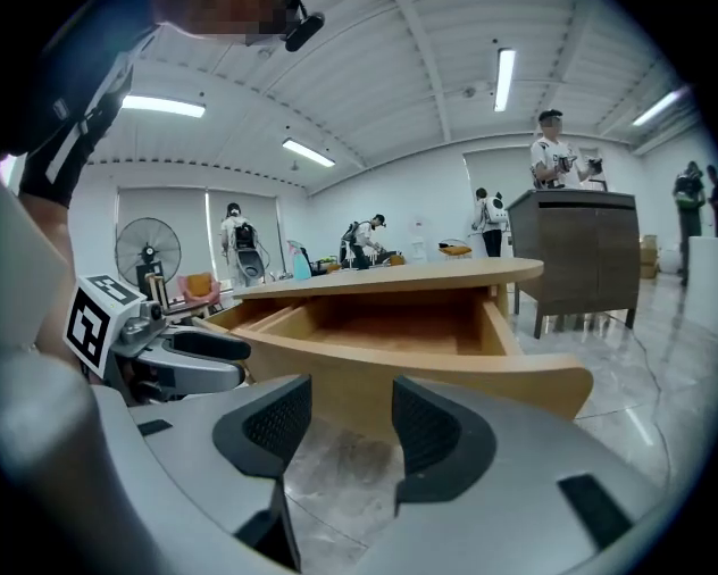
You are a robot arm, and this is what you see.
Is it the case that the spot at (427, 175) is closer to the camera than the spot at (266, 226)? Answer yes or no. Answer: yes
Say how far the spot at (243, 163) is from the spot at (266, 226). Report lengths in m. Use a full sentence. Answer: The estimated distance from the spot at (266, 226) to the spot at (243, 163) is 1.46 metres.
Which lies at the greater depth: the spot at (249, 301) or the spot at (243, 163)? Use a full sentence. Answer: Out of the spot at (249, 301) and the spot at (243, 163), the one further from the camera is the spot at (243, 163).
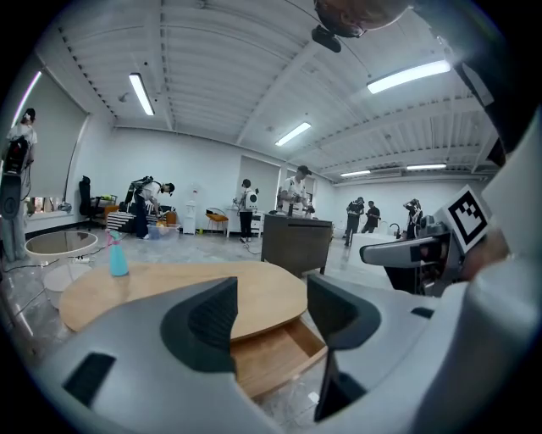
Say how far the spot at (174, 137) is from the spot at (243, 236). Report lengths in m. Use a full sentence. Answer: The estimated distance from the spot at (243, 236) to the spot at (174, 137) is 3.24 metres.
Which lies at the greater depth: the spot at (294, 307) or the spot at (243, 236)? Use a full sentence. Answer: Out of the spot at (294, 307) and the spot at (243, 236), the one further from the camera is the spot at (243, 236).
